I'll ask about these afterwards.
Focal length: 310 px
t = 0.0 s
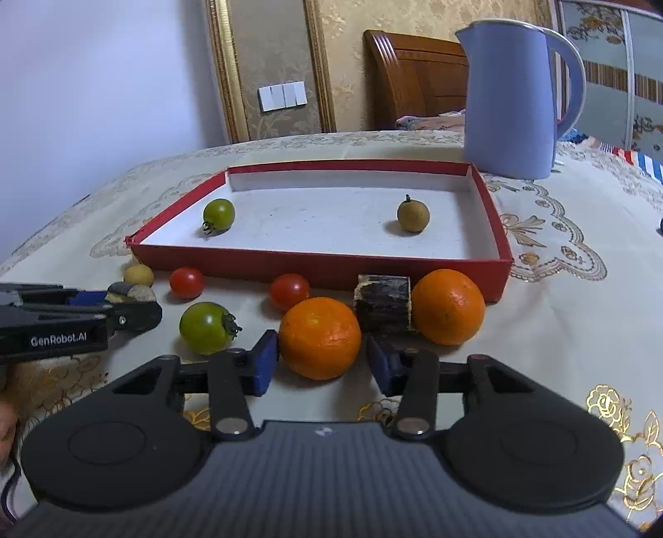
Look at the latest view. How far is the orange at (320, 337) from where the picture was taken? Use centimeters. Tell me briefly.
The camera is separated from the orange at (320, 337) by 12.9 cm.

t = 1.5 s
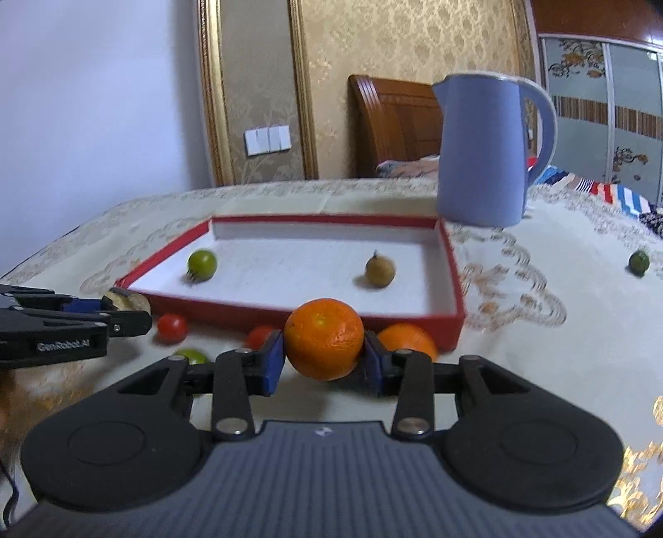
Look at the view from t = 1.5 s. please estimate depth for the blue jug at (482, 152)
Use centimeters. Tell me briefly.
The camera sees the blue jug at (482, 152) at a depth of 38.3 cm.

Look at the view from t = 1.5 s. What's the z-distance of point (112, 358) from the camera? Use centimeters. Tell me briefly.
Measured from the camera, point (112, 358) is 21.9 cm away.

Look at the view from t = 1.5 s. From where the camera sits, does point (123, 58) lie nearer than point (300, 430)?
No

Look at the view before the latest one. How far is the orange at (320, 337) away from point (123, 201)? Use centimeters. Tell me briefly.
The estimated distance from point (123, 201) to the orange at (320, 337) is 55.7 cm.

